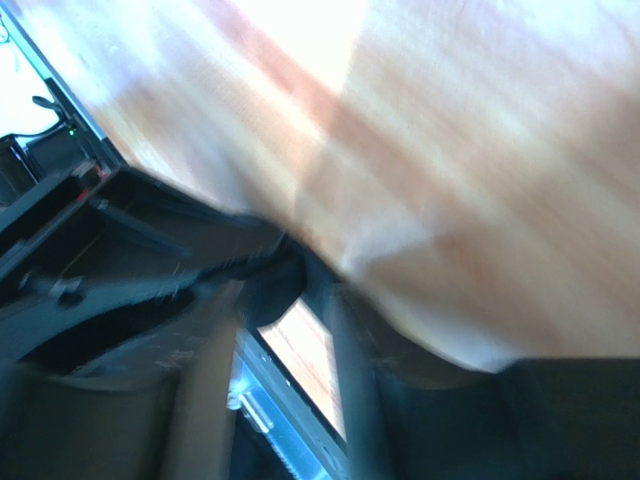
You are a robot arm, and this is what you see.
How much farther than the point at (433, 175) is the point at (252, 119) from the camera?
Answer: about 5.2 centimeters
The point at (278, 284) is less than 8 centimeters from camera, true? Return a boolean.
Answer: false
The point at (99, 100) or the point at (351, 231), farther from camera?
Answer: the point at (99, 100)
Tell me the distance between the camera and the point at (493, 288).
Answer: about 9.8 centimeters
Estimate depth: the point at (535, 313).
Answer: about 9.3 centimeters
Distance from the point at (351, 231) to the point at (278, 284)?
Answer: about 4.9 centimeters
